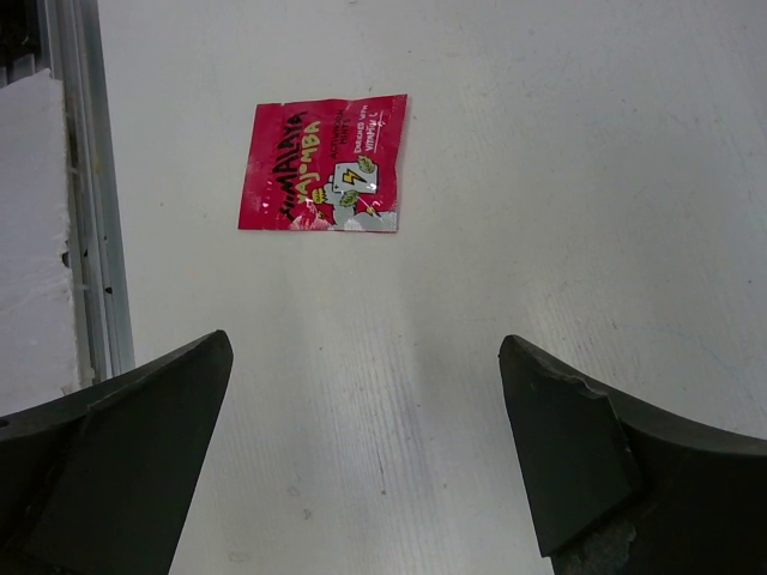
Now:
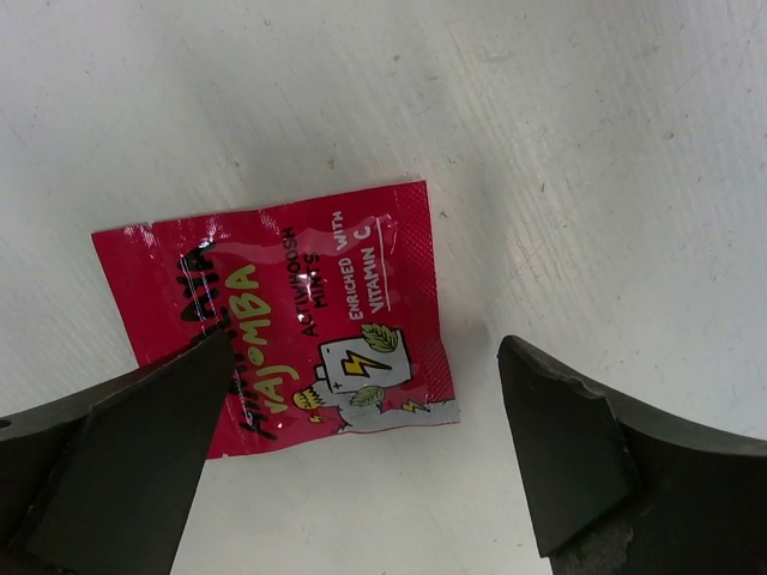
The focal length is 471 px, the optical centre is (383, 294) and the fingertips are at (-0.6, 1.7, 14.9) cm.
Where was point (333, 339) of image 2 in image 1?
[343, 161]
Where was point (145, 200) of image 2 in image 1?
[286, 93]
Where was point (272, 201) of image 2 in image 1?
[339, 98]
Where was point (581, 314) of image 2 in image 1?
[476, 179]
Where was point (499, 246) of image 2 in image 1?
[438, 136]
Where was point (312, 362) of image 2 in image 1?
[328, 172]
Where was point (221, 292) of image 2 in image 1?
[300, 134]
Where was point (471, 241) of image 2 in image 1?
[425, 132]
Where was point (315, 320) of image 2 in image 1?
[338, 150]
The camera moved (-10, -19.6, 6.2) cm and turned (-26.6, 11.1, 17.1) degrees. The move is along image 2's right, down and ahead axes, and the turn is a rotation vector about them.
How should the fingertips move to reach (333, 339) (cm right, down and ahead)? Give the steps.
In image 1: (343, 161)
Lens distortion: small
Without the rotation = (343, 161) rotated by (26.6, -11.1, -17.1) degrees = (129, -105)
Parallax in y = -105 - 339 = -444 px
Pixels from centre = -105 - 294 = -399 px
Depth = (focal length · move down - pixels from centre · move ahead) / parallax = (471 · (-19.6) - (-399) · 6.2) / (-444) = (-9231.6 - (-2473.8)) / (-444) = -6757.8 / (-444) = 15.2 cm
Right of the camera = (x - centre x) · depth / focal length = (333 - 383) · 15.2 / 471 = -1.6 cm
Down from the camera = (y - centre y) · depth / focal length = (339 - 294) · 15.2 / 471 = 1.5 cm
From the fingertips = (right, down, depth) - fingertips = (-1.6, 1.5, 15.2) - (-0.6, 1.7, 14.9) = (-1.0, -0.2, 0.3) cm
Is that point where the fingertips would close? yes
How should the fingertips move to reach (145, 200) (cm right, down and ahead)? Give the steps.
In image 1: (286, 93)
Lens distortion: small
Without the rotation = (286, 93) rotated by (26.6, -11.1, -17.1) degrees = (-9, -215)
Parallax in y = -215 - 200 = -415 px
Pixels from centre = -215 - 294 = -509 px
Depth = (focal length · move down - pixels from centre · move ahead) / parallax = (471 · (-19.6) - (-509) · 6.2) / (-415) = (-9231.6 - (-3155.8)) / (-415) = -6075.8 / (-415) = 14.6 cm
Right of the camera = (x - centre x) · depth / focal length = (145 - 383) · 14.6 / 471 = -7.4 cm
Down from the camera = (y - centre y) · depth / focal length = (200 - 294) · 14.6 / 471 = -2.9 cm
From the fingertips = (right, down, depth) - fingertips = (-7.4, -2.9, 14.6) - (-0.6, 1.7, 14.9) = (-6.8, -4.6, -0.3) cm
Is that point where the fingertips would close? no
